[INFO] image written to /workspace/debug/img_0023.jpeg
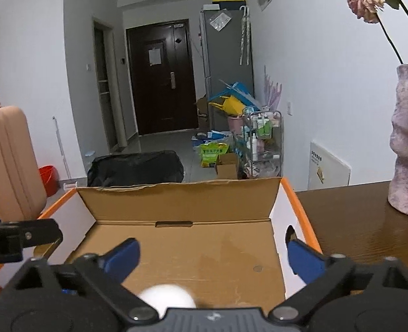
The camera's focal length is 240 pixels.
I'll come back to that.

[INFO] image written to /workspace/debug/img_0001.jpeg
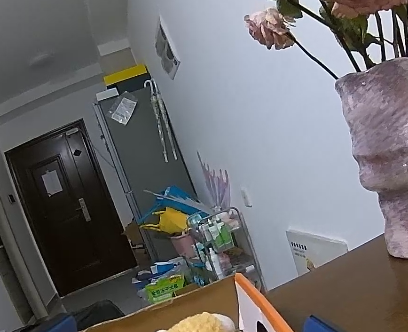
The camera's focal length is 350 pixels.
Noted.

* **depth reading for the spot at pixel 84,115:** 4.5 m
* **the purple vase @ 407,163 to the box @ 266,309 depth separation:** 0.1 m
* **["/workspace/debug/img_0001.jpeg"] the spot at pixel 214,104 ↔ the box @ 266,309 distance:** 1.6 m
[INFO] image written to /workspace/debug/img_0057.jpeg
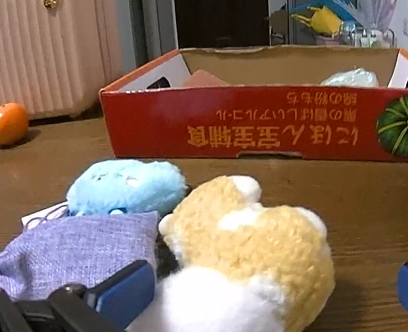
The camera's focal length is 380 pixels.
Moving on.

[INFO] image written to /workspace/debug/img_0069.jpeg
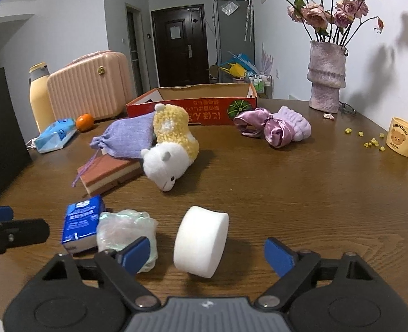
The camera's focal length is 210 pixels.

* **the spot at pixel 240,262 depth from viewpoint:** 0.2 m
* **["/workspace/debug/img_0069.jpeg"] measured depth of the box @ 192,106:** 0.5 m
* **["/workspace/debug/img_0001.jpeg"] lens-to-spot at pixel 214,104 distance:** 1.8 m
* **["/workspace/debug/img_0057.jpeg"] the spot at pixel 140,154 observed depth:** 0.4 m
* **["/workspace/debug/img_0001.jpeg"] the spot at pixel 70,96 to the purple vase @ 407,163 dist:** 4.7 m
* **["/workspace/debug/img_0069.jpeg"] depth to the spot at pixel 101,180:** 0.3 m
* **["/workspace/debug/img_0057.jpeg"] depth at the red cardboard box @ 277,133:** 0.3 m
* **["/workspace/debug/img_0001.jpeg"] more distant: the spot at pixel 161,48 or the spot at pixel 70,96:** The spot at pixel 70,96
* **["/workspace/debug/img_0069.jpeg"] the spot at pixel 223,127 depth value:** 0.5 m
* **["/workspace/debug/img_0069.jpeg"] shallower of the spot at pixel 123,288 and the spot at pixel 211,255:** The spot at pixel 123,288
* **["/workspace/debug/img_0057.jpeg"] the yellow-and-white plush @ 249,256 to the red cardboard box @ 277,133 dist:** 0.2 m
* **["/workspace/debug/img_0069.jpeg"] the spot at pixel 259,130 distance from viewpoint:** 0.4 m
